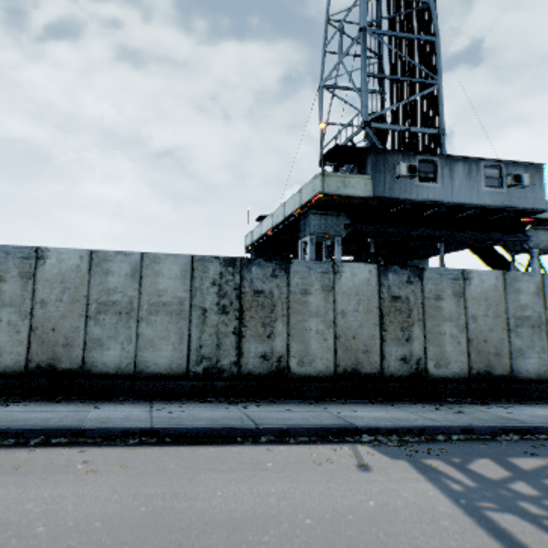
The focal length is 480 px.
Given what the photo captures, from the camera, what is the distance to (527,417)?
1119cm

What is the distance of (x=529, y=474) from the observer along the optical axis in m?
7.50

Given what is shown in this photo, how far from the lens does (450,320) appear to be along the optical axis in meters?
13.4

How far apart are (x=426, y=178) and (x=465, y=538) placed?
14588 mm

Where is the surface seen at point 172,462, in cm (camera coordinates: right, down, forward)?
(-149, 269, 708)

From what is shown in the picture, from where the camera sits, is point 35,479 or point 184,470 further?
point 184,470

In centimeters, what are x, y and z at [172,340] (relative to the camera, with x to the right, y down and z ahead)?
(-246, 156, 1150)

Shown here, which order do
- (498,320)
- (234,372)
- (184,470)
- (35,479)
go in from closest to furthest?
(35,479) → (184,470) → (234,372) → (498,320)

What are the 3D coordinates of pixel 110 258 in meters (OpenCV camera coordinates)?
(-3.95, -0.37, 11.29)

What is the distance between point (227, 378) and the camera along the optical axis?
1176 cm

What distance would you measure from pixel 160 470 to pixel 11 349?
592 cm

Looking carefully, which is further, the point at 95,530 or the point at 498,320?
the point at 498,320

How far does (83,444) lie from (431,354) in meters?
8.95

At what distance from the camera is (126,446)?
7.84 metres

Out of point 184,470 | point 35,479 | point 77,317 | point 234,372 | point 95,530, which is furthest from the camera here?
point 234,372

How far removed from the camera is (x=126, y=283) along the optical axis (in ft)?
37.2

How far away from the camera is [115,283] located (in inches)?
444

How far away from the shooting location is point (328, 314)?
12.6 m

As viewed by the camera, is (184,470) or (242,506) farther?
(184,470)

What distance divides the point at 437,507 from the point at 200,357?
6.80 m

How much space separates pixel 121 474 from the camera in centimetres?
641

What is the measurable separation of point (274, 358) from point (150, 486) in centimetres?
629

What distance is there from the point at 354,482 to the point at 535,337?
9554 millimetres
